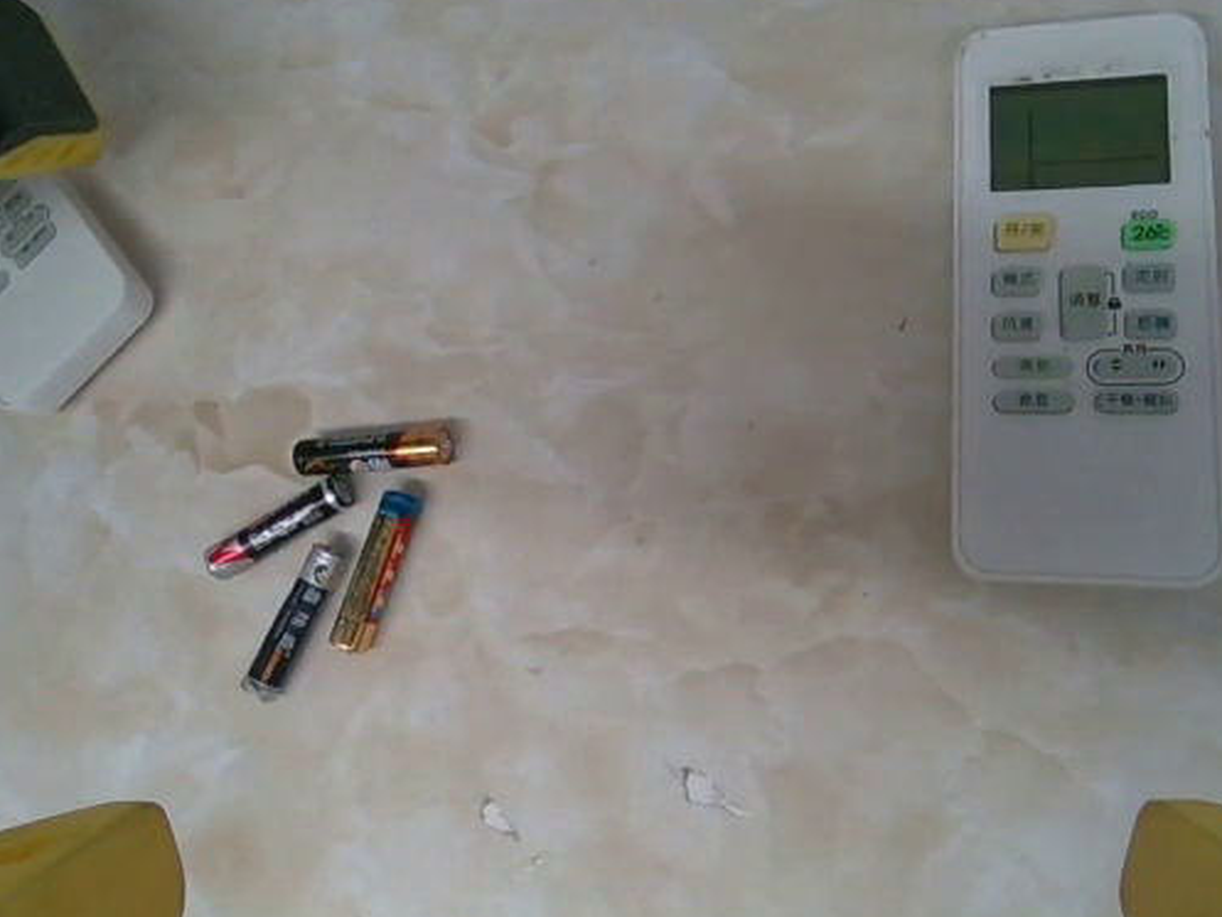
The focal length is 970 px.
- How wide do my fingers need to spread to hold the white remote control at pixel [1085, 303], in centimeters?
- 5.3 centimeters
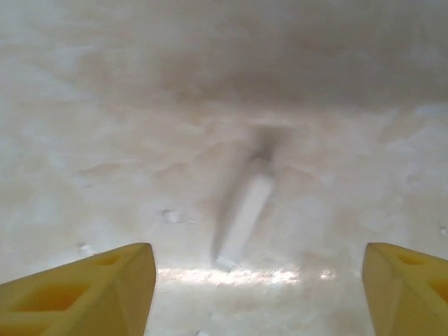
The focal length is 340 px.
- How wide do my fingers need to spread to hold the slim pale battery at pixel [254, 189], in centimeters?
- 1.8 centimeters
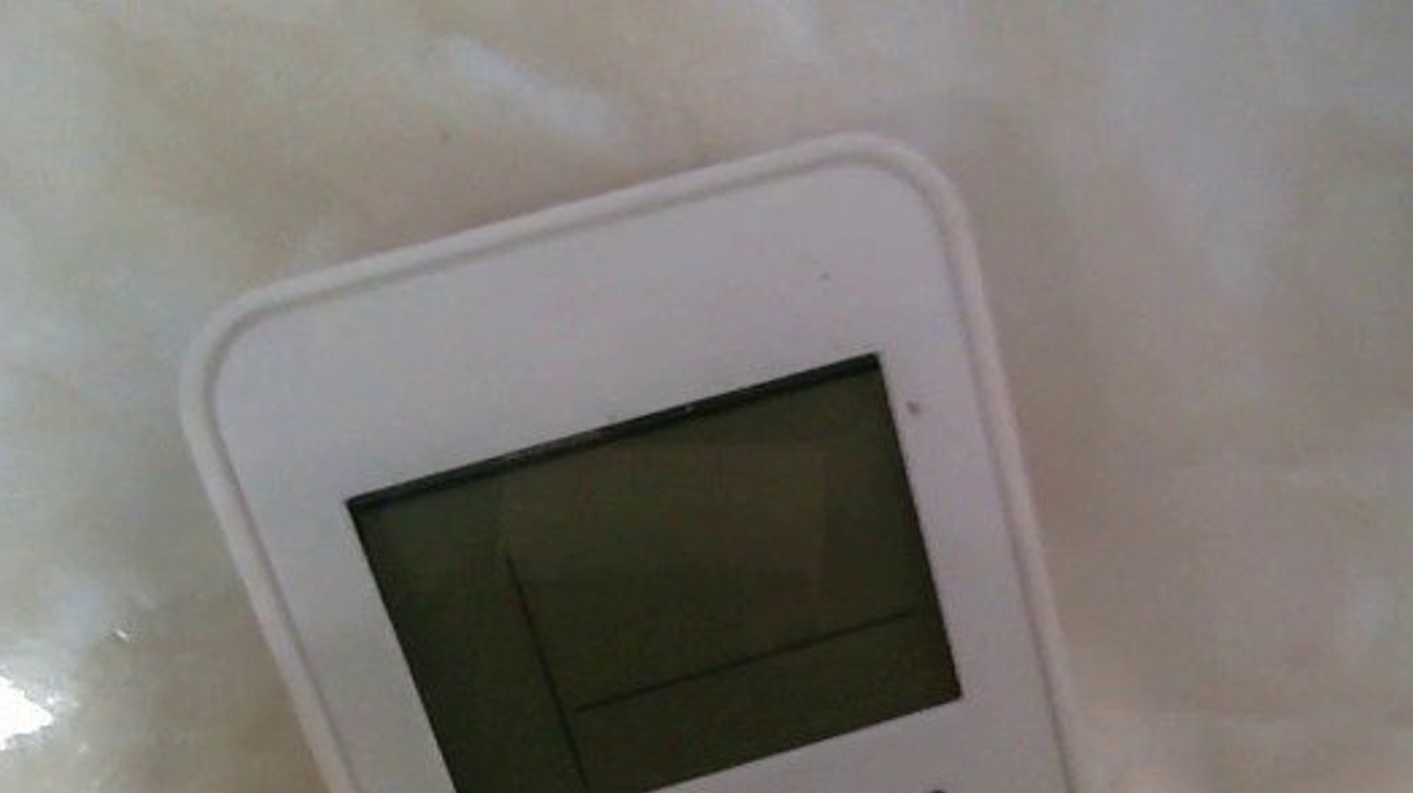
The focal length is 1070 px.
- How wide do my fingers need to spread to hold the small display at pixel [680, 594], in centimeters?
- 2.7 centimeters
